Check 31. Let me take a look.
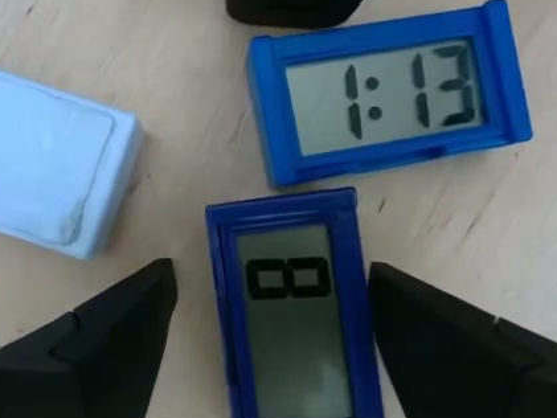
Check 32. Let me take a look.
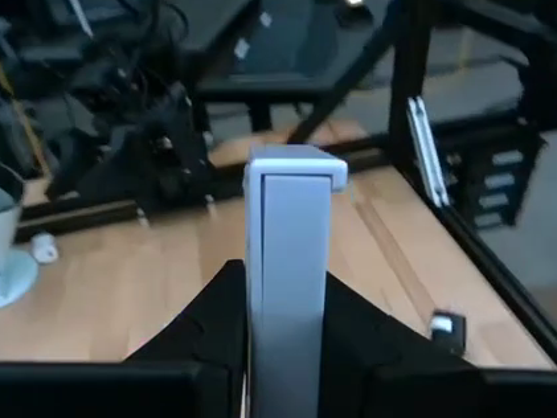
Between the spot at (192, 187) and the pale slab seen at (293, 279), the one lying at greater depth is the spot at (192, 187).
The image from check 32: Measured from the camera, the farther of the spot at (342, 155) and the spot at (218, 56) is the spot at (218, 56).
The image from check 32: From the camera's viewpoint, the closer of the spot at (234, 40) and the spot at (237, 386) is the spot at (237, 386).
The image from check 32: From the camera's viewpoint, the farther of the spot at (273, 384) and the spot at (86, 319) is the spot at (86, 319).
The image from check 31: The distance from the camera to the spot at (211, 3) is 99 mm.
